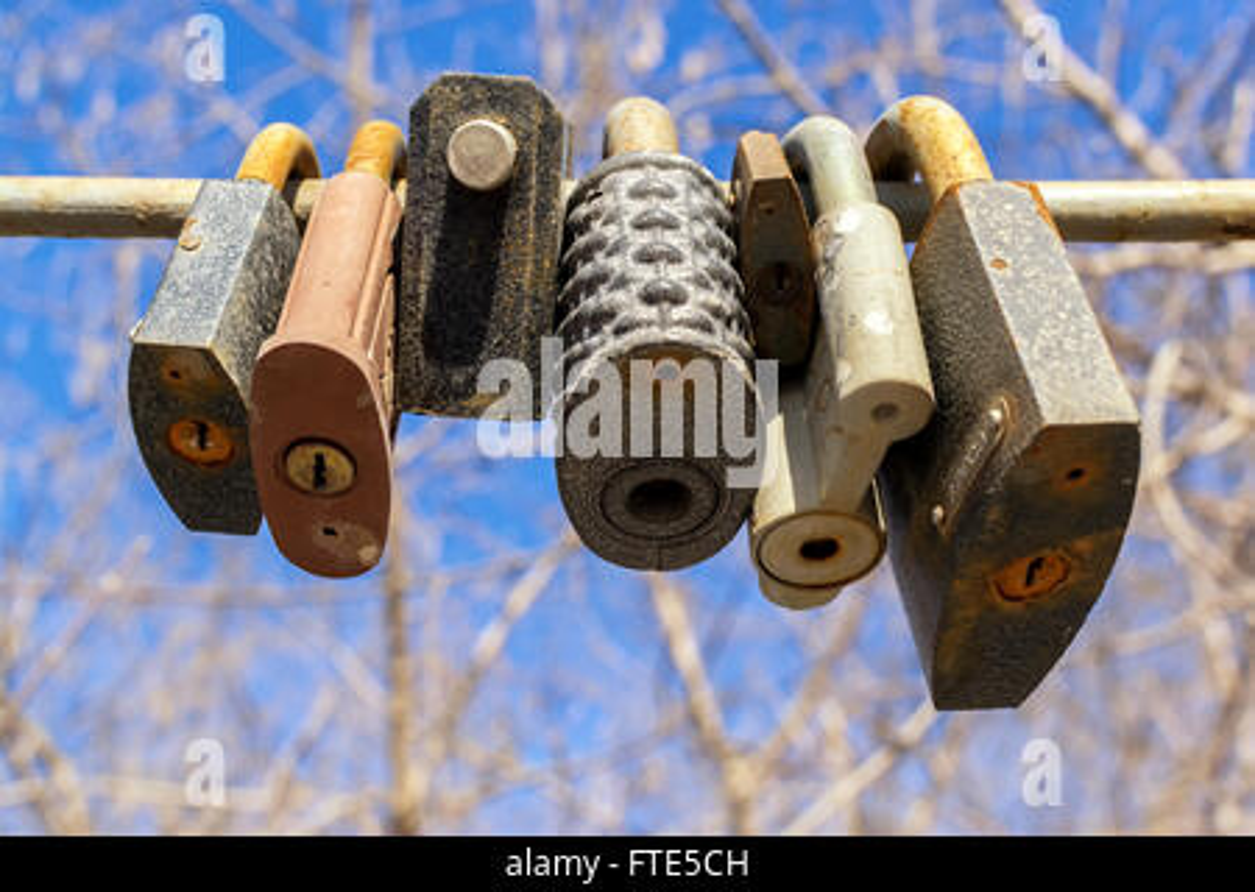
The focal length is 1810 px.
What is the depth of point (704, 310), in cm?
31.8
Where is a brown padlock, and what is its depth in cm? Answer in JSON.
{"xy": [336, 372], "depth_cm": 30.1}
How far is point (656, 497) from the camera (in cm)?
32.6
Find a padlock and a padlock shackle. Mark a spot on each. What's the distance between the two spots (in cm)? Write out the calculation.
Padlock: pixel (1002, 427), depth ≈ 29.5 cm
Padlock shackle: pixel (927, 146), depth ≈ 37.0 cm
Gap in the image plane ≈ 5.8 cm
Depth gap = 37.0 - 29.5 = 7.5 cm
Total distance = √(gap in the image plane² + depth gap²) = √(5.8² + 7.5²) = 9.5 cm
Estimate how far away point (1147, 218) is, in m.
0.380
